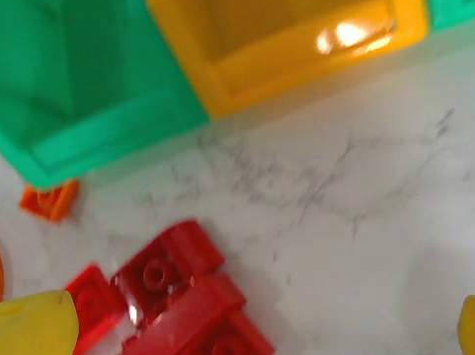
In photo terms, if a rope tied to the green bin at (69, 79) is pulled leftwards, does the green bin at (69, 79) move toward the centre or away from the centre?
away from the centre
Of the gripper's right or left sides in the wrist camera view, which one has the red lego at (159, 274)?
left
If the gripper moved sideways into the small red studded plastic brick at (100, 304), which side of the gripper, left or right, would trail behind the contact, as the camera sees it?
right
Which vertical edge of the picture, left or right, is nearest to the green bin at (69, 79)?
left
